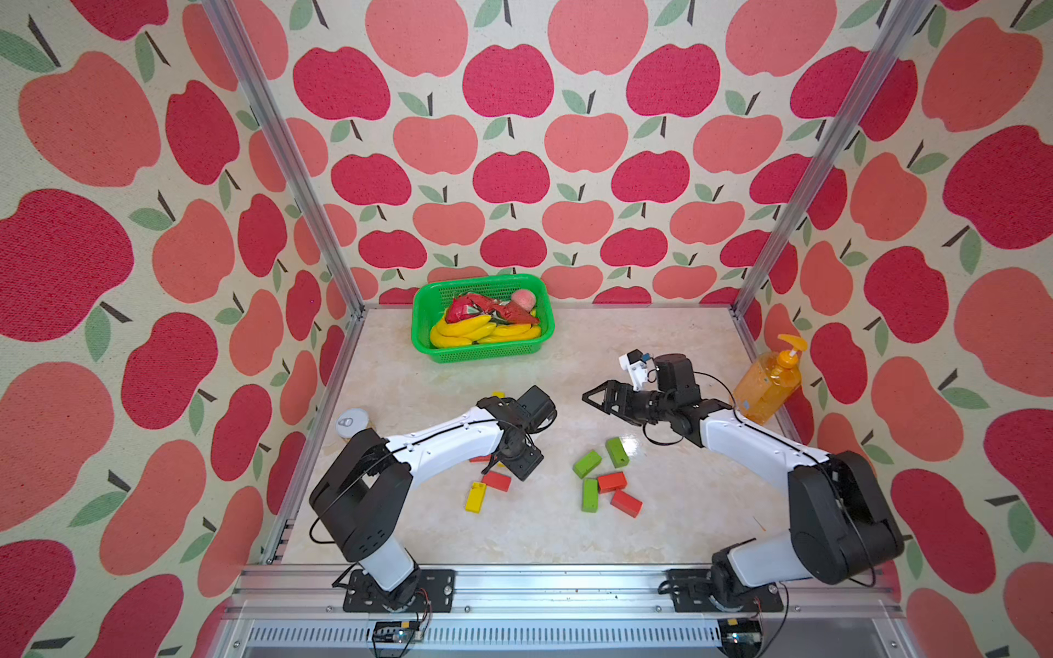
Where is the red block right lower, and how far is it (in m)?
(624, 503), 0.846 m
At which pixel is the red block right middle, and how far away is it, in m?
(616, 480), 0.879 m
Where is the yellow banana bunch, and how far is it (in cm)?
(461, 333), 107.3 cm
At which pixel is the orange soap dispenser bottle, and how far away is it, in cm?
(764, 388), 87.3 cm
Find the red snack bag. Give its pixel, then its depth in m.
(467, 306), 1.109 m
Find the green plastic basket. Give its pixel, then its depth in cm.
(430, 298), 115.2 cm
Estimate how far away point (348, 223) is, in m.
1.053
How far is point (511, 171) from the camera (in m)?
0.962
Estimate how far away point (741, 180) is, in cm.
96.9
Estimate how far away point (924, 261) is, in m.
0.680
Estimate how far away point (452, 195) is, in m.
1.004
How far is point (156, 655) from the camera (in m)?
0.605
